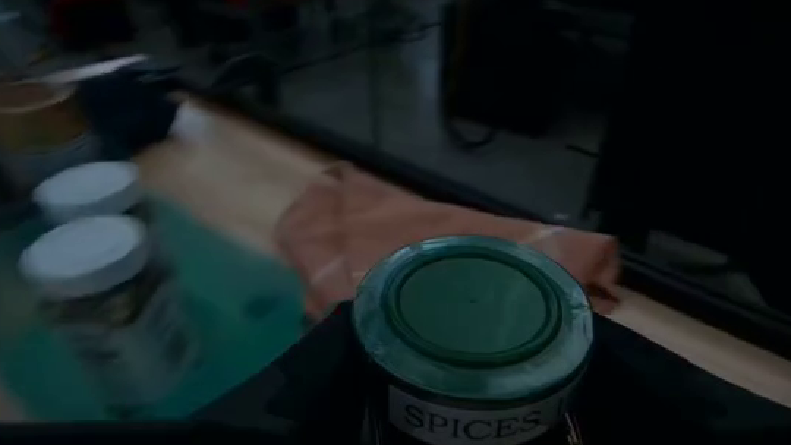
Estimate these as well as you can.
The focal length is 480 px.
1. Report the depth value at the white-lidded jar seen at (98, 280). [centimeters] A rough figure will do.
I'd estimate 20 centimeters.
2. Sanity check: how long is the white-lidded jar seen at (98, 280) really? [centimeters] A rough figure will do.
Looks like 10 centimeters.
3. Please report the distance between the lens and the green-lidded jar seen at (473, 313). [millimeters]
The depth is 86 millimeters.
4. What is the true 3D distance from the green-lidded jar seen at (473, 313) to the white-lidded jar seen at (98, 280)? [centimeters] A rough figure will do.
Best guess: 19 centimeters.
